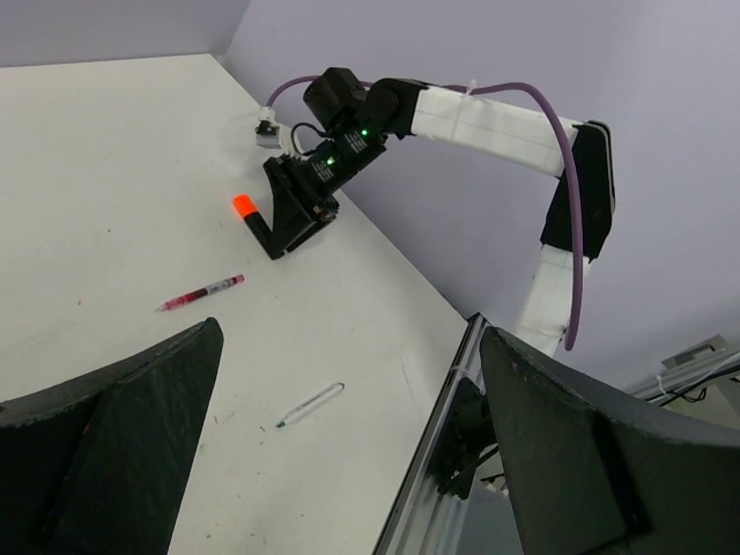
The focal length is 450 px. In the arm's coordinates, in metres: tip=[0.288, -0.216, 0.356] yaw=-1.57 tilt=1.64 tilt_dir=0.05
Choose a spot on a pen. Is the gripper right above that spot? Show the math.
Pen: at (309, 405)
Where the gripper would land: (107, 551)
Offset right in the picture: about 0.160 m
Offset up in the picture: about 0.180 m
Picture right, in the arm's axes = (cos(yaw), sin(yaw)) = (cos(-1.57), sin(-1.57)) = (0.001, -1.000)
Picture up, in the arm's axes = (-sin(yaw), cos(yaw)) = (1.000, 0.001)
Move = offset right * picture right + offset up * picture up = 0.160 * (0.001, -1.000) + 0.180 * (1.000, 0.001) = (0.180, -0.160) m
Goal = tip + move = (0.288, -0.216) + (0.180, -0.160) = (0.468, -0.376) m
Distance to move = sqrt(0.180^2 + (-0.160)^2) = 0.241 m
Lined up (within 0.02 m)? 0.241 >= 0.02, so no
